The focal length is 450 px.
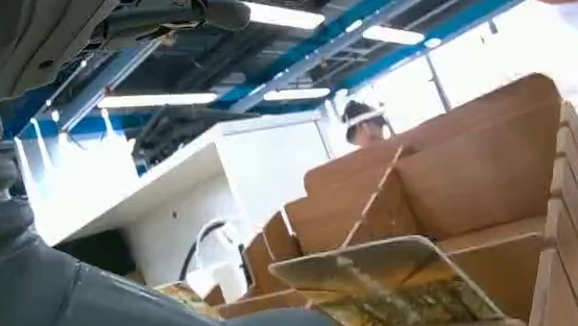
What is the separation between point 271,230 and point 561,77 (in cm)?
56.7

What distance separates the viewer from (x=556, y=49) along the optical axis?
66.5cm

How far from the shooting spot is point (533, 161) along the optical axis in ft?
0.751

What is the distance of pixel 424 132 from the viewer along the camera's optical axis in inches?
10.44

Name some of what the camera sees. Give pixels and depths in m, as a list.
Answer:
- box (496, 168): 0.240 m

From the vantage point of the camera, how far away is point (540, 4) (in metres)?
0.700

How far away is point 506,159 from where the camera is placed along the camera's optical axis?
0.236 m

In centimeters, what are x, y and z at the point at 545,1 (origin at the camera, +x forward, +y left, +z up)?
(69.3, -41.6, 26.3)

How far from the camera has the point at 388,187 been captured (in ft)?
0.841

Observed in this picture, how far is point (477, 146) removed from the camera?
0.800 ft

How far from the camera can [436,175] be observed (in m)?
0.259

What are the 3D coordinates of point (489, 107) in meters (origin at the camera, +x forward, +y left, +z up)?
(0.239, -0.111, 0.030)
